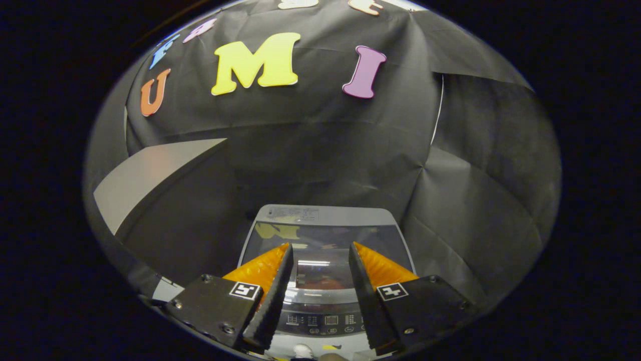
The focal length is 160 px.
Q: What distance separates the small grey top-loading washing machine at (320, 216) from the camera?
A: 37.2cm
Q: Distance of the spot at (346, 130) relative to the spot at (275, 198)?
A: 55.3cm
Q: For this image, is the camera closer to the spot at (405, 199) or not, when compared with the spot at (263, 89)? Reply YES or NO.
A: NO
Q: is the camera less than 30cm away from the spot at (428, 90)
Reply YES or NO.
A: NO
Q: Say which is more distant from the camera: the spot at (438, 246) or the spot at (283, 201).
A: the spot at (283, 201)
